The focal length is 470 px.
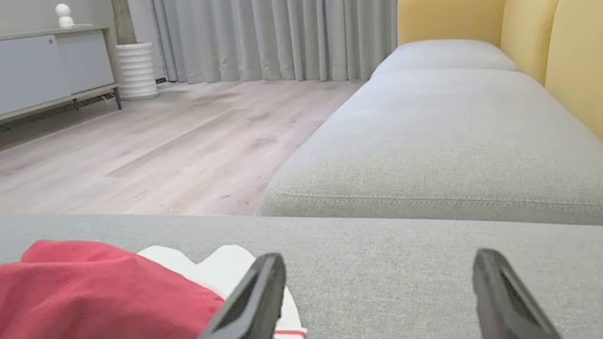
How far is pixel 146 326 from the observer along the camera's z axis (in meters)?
0.214

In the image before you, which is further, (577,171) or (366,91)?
(366,91)

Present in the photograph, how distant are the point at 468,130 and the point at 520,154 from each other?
12.9 centimetres

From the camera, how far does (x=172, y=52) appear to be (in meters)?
4.207

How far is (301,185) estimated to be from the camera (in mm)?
679

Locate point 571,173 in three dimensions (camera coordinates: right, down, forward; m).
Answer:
(0.371, 0.002, 0.602)

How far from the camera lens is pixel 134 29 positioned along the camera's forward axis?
3574mm

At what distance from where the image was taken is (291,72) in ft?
12.986

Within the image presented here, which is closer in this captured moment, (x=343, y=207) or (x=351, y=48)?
(x=343, y=207)

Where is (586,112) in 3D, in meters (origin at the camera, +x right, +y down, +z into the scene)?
(0.628, -0.131, 0.973)

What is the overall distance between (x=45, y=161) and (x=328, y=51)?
226.9 cm

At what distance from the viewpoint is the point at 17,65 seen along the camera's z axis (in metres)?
2.497

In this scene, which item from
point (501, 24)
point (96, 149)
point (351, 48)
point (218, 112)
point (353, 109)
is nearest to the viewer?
point (353, 109)

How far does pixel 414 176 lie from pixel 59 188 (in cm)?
158.7

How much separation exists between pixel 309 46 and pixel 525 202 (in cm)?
343.8

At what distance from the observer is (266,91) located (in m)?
3.506

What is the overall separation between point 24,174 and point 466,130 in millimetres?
1900

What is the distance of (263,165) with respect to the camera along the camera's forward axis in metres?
1.908

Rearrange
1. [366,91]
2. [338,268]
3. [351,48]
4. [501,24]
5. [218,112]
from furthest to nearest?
[351,48], [218,112], [501,24], [366,91], [338,268]

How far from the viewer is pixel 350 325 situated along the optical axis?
28.4cm

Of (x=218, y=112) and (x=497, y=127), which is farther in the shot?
(x=218, y=112)

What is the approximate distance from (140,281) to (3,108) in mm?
2562

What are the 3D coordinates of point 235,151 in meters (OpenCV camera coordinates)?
(-0.280, -0.073, 2.126)
